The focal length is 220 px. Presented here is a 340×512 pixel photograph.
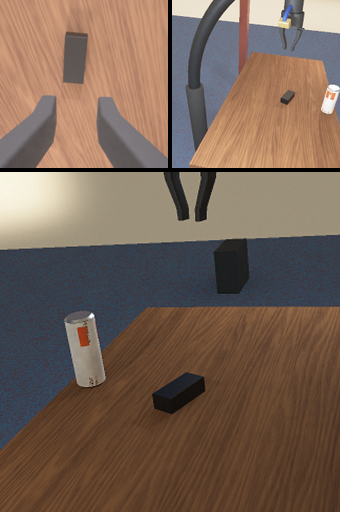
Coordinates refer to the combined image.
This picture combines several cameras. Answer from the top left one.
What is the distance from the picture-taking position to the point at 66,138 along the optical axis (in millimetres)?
513

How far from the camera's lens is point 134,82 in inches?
17.43

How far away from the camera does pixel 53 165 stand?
1.819 feet

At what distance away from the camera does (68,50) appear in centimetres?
38.3

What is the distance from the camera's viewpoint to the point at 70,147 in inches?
20.67

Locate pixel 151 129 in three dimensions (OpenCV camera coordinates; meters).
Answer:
(0.157, 0.106, 0.498)

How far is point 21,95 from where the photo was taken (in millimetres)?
460

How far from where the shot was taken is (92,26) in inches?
15.45

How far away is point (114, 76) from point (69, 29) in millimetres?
128

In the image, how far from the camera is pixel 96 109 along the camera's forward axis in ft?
1.556

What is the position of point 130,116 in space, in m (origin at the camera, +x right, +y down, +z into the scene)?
(0.103, 0.073, 0.482)

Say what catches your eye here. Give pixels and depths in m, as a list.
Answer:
- block (74, 57): 0.389 m
